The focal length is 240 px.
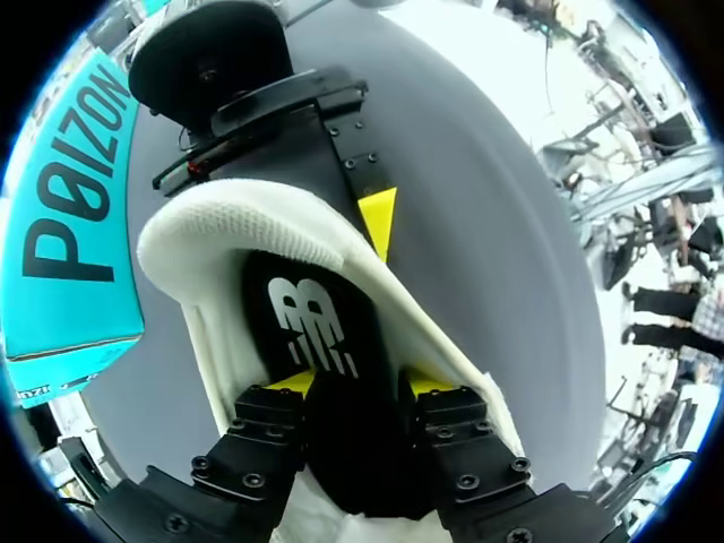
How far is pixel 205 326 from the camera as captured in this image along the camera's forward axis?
2.68 inches

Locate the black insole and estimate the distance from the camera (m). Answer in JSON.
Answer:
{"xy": [311, 328], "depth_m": 0.109}

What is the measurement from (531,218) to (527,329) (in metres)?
0.09

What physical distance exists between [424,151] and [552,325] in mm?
178

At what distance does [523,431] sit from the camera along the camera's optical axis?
14.6cm

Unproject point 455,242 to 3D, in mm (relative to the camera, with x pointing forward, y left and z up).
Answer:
(155, -63, 24)

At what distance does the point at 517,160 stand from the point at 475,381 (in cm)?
19.4

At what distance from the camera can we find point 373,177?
0.11 m

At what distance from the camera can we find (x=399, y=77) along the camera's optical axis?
0.546 feet

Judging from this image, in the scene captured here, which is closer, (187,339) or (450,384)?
(450,384)

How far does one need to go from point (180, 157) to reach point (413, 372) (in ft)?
0.56

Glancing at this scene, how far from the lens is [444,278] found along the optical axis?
0.15 m

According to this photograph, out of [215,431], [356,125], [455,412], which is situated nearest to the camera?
[455,412]

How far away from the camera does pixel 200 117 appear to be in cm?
8.6

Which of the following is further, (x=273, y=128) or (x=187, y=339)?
(x=187, y=339)

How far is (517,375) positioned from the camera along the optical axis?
0.489ft

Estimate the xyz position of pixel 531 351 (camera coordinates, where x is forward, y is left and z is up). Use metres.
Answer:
(0.151, -0.135, -0.059)

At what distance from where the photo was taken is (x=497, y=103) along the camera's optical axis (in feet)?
0.55
